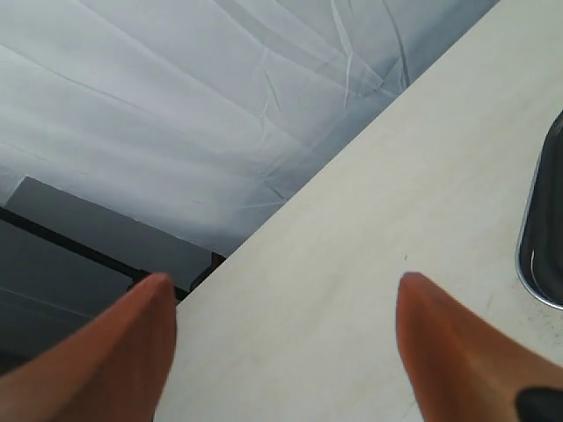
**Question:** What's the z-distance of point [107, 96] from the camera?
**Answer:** approx. 634 mm

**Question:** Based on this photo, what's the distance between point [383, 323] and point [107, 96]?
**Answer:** approx. 488 mm

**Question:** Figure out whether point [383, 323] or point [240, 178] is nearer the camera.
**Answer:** point [383, 323]

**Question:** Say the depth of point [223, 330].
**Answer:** approx. 680 mm

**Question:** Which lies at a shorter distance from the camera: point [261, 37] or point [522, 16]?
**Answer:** point [522, 16]

